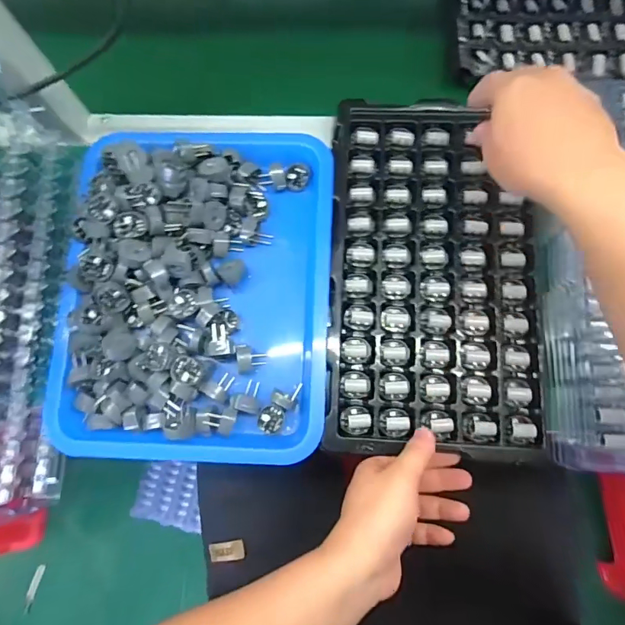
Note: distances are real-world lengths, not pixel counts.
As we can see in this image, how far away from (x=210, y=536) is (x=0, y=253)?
0.399 meters

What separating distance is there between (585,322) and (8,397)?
0.510 m

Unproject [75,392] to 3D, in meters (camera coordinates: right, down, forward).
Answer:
(-0.226, 0.076, 0.423)

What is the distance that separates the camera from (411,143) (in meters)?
0.466

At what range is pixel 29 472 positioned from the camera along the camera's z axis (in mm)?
404

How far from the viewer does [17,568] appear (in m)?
1.138

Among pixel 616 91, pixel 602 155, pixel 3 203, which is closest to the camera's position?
pixel 602 155

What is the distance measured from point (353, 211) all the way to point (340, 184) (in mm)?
31

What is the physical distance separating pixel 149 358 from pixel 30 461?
139 millimetres

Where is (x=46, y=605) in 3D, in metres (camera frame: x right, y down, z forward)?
(-0.654, 0.722, 1.093)

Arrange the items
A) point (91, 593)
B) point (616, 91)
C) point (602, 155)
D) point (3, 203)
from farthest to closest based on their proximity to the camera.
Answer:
point (91, 593) > point (616, 91) > point (3, 203) > point (602, 155)

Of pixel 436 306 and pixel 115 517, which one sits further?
pixel 115 517

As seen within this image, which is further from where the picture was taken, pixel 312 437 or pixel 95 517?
pixel 95 517

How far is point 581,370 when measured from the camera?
1.288ft

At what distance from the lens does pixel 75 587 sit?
1.108 meters

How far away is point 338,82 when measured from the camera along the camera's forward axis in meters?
0.767

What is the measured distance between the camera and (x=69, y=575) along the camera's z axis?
1.115 meters

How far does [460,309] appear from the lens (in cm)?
42.8

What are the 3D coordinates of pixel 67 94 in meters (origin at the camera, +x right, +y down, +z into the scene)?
(-0.262, -0.233, 0.475)

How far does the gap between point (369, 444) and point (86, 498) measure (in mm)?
1060

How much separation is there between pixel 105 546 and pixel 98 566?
4.7 centimetres

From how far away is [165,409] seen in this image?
0.419 m

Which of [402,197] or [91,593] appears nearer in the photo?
[402,197]
